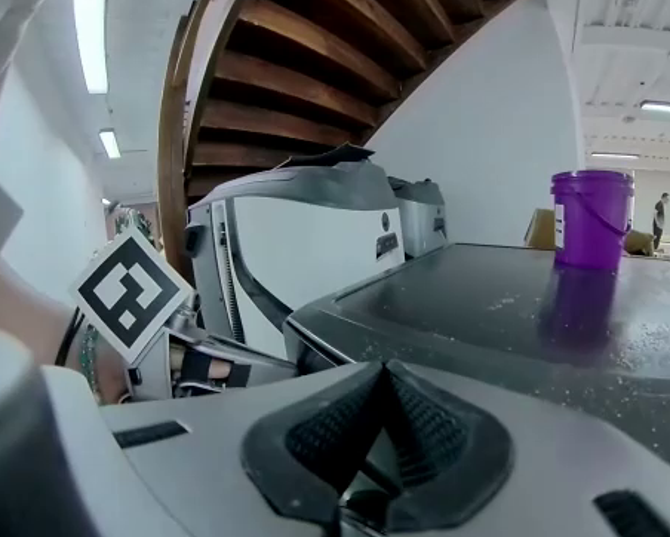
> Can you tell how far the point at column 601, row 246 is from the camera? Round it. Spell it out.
twenty centimetres
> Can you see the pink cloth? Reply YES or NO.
NO
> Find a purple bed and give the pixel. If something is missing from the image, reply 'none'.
none
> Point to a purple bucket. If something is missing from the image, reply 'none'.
column 592, row 220
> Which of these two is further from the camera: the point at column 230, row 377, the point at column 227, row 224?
the point at column 227, row 224
